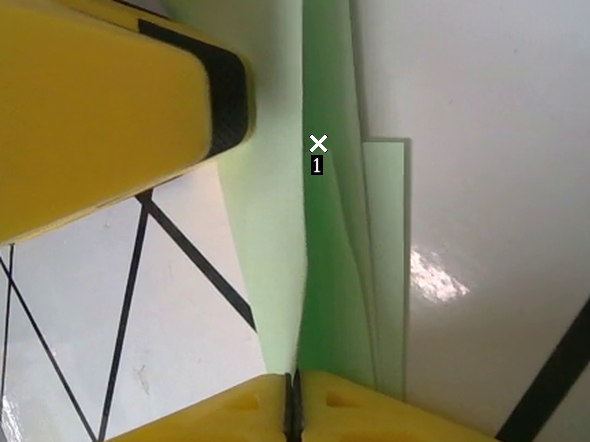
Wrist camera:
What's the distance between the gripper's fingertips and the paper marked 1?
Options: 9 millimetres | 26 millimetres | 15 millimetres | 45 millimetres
45 millimetres

